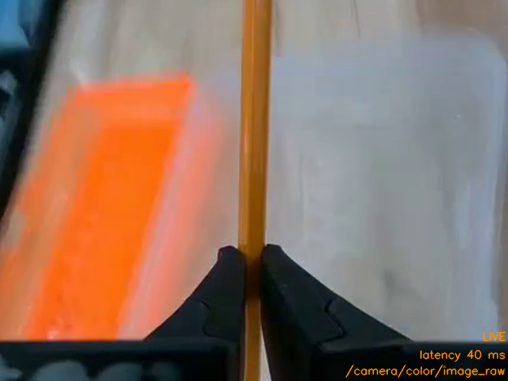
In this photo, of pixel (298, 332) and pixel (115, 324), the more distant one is pixel (115, 324).
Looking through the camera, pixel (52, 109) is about 333 mm away.
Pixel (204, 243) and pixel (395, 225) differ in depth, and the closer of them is pixel (395, 225).
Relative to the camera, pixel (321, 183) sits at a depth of 186 mm.
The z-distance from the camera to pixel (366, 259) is 165 mm.
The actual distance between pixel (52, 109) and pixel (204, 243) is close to 233 mm.
